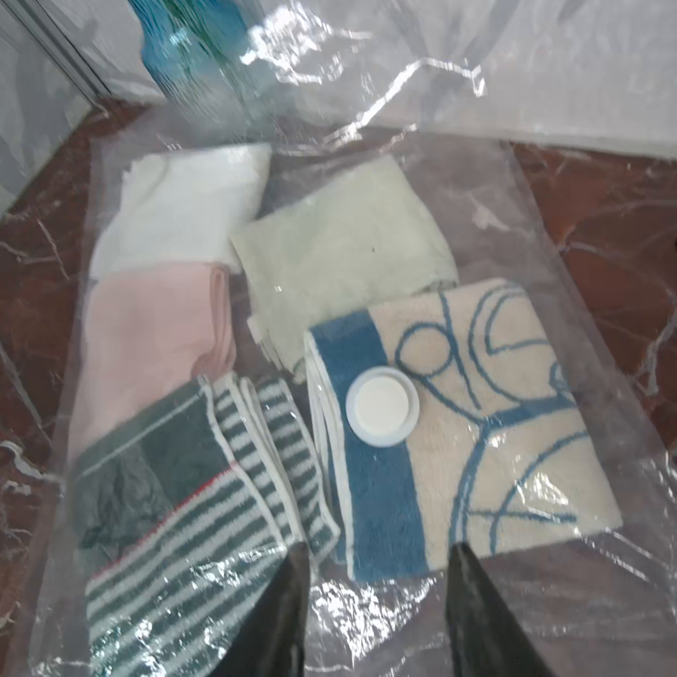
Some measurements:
How wide must the gripper open to fit around the round white valve cap? Answer in a sentence.
Answer: I'd estimate 57 millimetres.
What's the range from the camera to the round white valve cap? Answer in a sentence.
Answer: It's roughly 289 millimetres from the lens.
